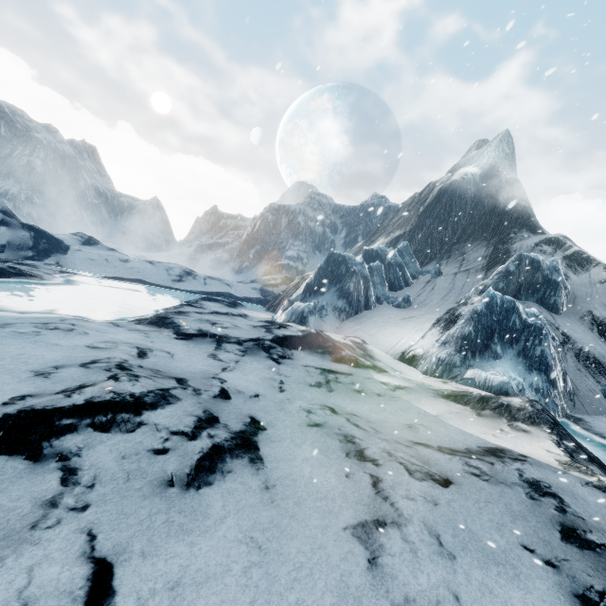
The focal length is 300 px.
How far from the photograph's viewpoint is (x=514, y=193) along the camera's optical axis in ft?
131

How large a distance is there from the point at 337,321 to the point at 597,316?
63.0 feet

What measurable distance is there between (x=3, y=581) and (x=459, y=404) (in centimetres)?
1225

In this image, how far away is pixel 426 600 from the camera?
3584mm

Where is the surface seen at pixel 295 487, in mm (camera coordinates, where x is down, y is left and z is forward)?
(3212, 124, 5285)

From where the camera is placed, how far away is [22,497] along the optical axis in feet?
12.1

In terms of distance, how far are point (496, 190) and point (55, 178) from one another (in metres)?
90.9

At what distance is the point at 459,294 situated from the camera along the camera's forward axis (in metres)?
29.6

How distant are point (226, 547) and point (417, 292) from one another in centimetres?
3135

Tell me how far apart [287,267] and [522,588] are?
57.4 metres

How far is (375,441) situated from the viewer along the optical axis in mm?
7215

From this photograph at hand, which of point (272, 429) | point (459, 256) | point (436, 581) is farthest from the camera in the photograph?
point (459, 256)

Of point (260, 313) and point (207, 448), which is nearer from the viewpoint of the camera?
point (207, 448)

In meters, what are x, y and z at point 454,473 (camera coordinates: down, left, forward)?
(3.61, -3.19, 6.40)

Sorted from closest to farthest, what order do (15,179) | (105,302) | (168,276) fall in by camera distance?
(105,302)
(168,276)
(15,179)

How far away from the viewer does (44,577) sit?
2.91 metres

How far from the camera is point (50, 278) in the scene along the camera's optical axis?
77.8 feet

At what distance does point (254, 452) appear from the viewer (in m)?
5.93

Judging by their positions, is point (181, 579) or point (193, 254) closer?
point (181, 579)

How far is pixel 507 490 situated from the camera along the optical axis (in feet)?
19.9

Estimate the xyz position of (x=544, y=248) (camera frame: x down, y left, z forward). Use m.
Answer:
(-5.67, -25.20, 31.56)

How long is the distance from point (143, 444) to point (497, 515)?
6.29 metres
